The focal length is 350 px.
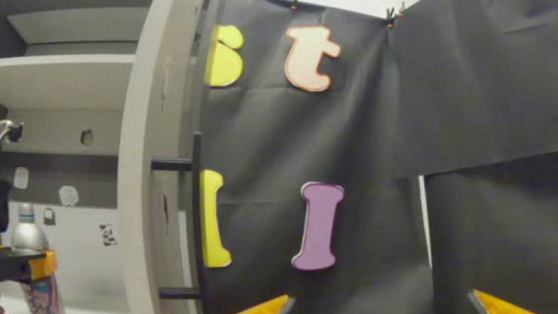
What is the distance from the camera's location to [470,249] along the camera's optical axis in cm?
72.4

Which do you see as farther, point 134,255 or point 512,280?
point 512,280

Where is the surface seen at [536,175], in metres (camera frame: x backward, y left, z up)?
(-0.587, -0.549, -0.044)

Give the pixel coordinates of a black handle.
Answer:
[198,232]

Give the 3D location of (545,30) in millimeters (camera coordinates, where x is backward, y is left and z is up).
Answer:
(-544, -568, 339)

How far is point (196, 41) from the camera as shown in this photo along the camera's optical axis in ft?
1.490

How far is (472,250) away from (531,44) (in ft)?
1.951

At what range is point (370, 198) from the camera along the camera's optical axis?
3.286ft

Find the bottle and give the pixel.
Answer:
(31, 242)

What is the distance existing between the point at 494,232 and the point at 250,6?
107.1 cm

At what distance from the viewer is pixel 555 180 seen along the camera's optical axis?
1.779ft

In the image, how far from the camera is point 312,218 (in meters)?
0.951

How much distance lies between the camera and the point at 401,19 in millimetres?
1093

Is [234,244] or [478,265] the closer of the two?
[478,265]

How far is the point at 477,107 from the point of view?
0.732 meters

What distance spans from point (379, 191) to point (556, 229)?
1.820 ft

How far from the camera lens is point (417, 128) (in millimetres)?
942

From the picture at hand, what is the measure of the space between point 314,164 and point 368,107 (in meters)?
0.286

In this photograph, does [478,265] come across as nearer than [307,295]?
Yes
